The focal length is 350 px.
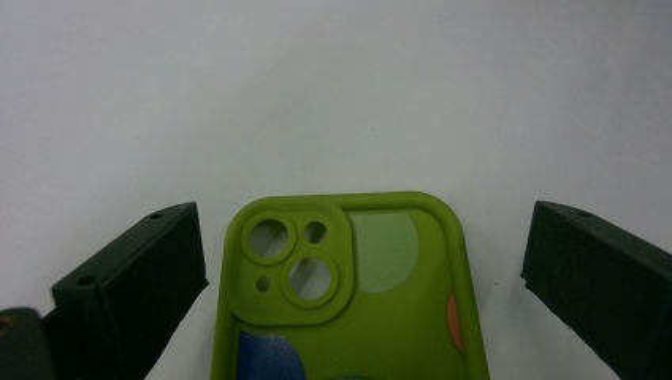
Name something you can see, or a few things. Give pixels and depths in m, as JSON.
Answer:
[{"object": "phone case", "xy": [349, 292], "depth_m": 0.101}]

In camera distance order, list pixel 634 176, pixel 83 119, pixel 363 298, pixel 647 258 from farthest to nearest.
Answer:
pixel 83 119, pixel 634 176, pixel 363 298, pixel 647 258

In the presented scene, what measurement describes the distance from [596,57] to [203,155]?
17.6cm

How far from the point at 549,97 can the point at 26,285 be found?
0.21 metres

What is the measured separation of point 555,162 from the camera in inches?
5.15

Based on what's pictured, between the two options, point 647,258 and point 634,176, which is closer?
point 647,258

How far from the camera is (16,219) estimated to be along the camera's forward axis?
13.1cm

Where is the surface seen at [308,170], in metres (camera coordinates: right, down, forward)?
(-0.011, -0.008, 0.134)

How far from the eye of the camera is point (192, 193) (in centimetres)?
13.2

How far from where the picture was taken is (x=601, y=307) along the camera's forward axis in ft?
0.23

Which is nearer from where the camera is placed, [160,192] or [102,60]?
[160,192]

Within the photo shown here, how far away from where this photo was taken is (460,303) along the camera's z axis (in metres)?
0.10

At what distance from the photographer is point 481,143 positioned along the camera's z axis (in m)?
0.14

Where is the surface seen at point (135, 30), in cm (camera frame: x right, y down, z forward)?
(-10.2, -8.1, 17.3)

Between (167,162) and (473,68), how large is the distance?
0.14m

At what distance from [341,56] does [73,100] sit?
0.406 feet

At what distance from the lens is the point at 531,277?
0.295 feet

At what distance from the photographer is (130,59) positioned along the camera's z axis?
0.540 feet
